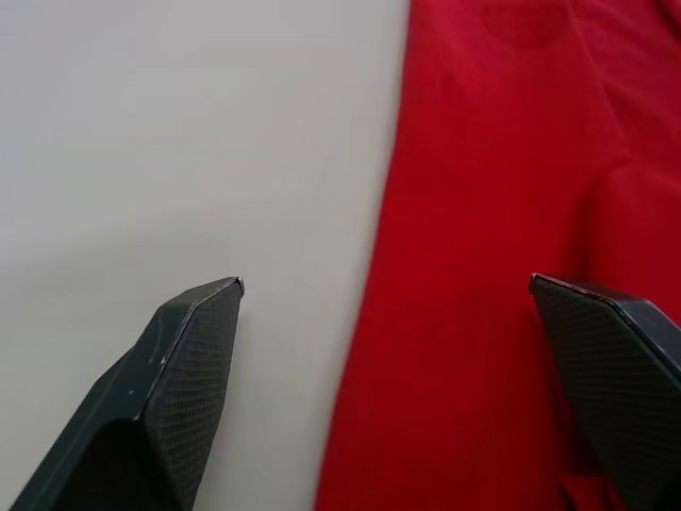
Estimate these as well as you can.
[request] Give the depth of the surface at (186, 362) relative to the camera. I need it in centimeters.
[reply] 6.7 cm
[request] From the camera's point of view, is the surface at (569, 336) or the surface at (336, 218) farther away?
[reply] The surface at (336, 218)
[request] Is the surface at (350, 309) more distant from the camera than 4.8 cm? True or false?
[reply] True
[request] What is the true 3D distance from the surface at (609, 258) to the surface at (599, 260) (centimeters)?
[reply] 0.2 cm
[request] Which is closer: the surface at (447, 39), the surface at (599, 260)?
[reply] The surface at (599, 260)
